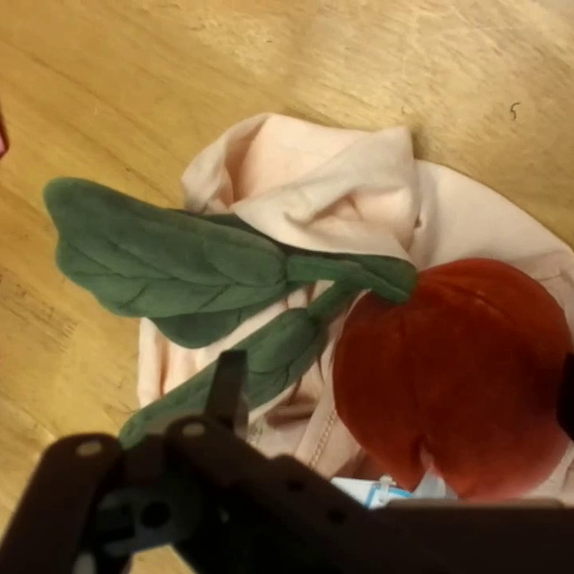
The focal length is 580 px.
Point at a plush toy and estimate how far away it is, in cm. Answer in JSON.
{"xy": [447, 369], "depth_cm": 16.4}
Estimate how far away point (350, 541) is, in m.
0.079
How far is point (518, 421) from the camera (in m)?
0.163
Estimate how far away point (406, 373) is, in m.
0.168
